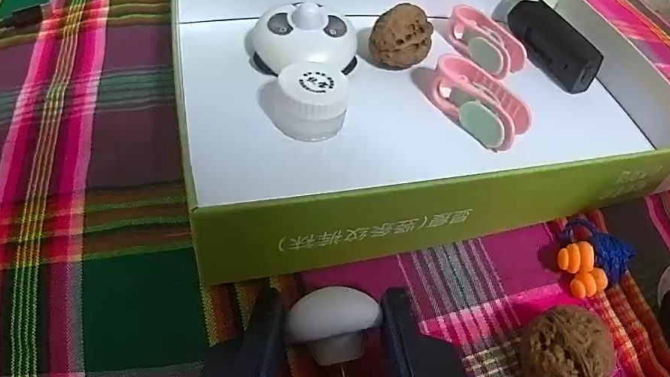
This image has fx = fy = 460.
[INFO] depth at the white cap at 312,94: 6.3 inches
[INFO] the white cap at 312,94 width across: 1.0 inches
